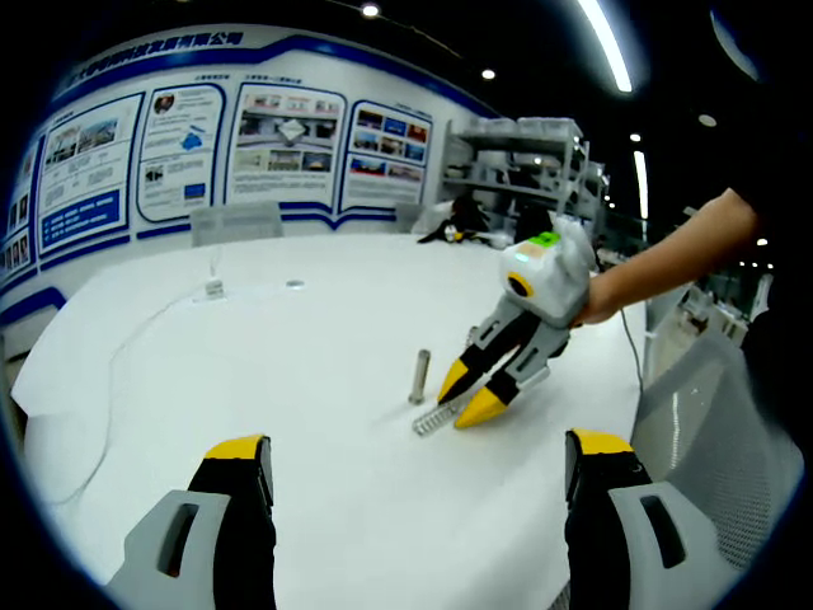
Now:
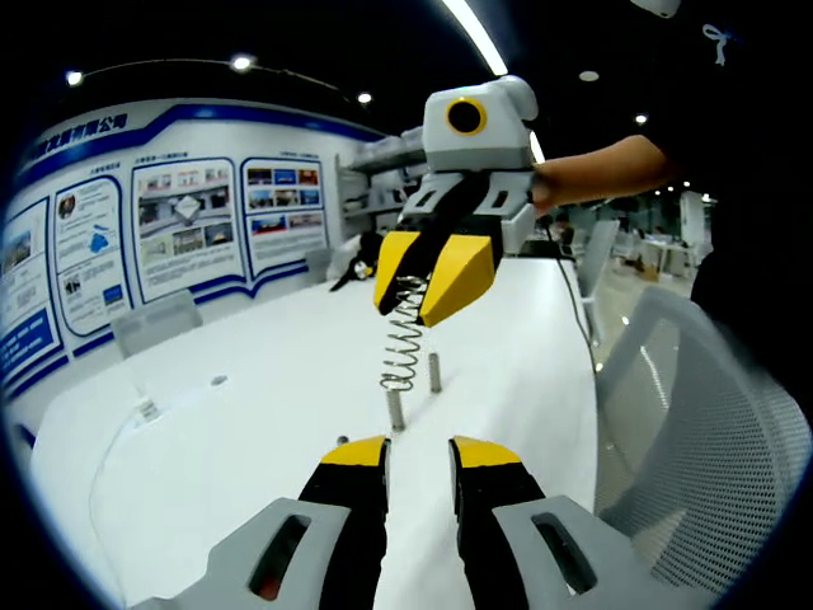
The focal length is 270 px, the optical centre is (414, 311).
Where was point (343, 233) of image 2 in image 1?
[438, 195]
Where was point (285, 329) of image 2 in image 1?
[369, 260]
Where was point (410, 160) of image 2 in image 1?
[520, 147]
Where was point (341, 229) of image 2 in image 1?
[437, 191]
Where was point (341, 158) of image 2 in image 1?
[453, 124]
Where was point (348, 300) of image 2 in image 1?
[434, 255]
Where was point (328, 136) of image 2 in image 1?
[444, 100]
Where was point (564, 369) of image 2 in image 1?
[617, 376]
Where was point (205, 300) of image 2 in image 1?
[285, 219]
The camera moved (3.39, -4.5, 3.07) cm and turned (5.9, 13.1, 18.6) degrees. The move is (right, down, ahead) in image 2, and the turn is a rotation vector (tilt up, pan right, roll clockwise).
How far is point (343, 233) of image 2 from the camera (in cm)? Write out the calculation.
In image 1: (438, 195)
Lens distortion: small
Corrected for the turn = (438, 195) rotated by (-5.9, -13.1, -18.6) degrees = (344, 233)
Disparity in x = 344 - 343 = 1 px, too small to triangulate
Depth ≈ 294.3 cm
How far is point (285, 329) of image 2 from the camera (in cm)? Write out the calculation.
In image 1: (369, 260)
Lens distortion: too large to triangulate
Depth ≈ 68.6 cm
